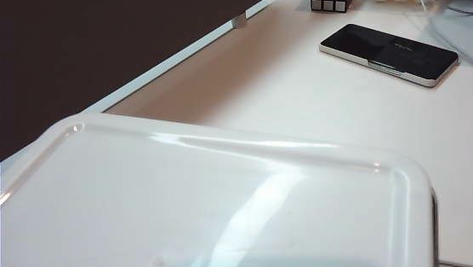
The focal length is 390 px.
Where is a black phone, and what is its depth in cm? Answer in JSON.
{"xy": [417, 61], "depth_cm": 46.2}
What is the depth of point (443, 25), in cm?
53.8
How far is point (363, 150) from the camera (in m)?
0.155
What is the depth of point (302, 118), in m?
0.415
